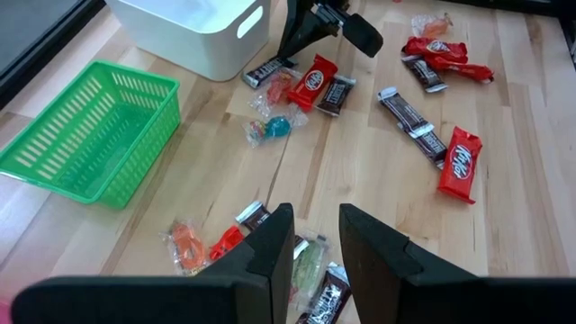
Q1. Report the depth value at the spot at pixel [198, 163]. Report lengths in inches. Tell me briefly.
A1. The spot at pixel [198, 163] appears at a camera distance of 12.9 inches.

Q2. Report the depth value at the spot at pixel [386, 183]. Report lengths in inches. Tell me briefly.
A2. The spot at pixel [386, 183] appears at a camera distance of 12.5 inches.

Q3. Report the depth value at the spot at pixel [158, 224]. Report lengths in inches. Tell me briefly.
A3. The spot at pixel [158, 224] appears at a camera distance of 11.5 inches.

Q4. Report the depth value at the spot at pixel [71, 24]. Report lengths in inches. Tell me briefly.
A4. The spot at pixel [71, 24] appears at a camera distance of 16.8 inches.

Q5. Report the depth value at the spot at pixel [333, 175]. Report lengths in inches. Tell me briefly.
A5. The spot at pixel [333, 175] appears at a camera distance of 12.7 inches.

